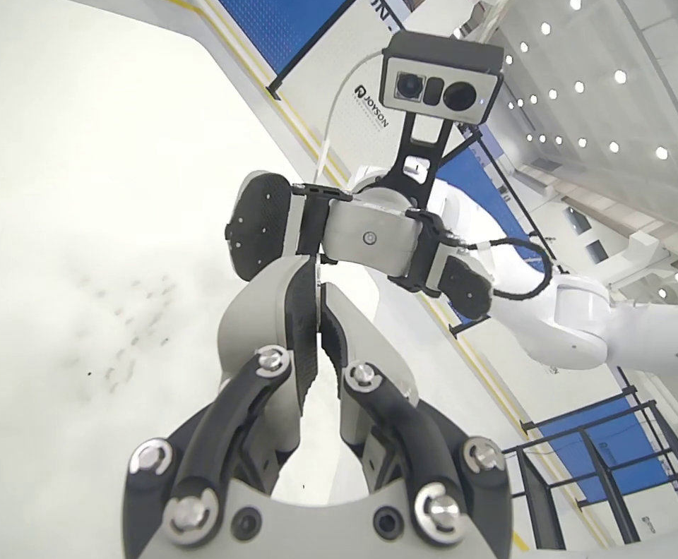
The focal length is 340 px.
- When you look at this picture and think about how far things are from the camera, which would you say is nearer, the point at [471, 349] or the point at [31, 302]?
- The point at [31, 302]
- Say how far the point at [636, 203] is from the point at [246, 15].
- 590.0 cm
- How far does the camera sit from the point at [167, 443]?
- 7.1 cm
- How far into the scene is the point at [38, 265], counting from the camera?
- 20.4 cm
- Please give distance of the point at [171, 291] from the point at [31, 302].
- 10.1 cm
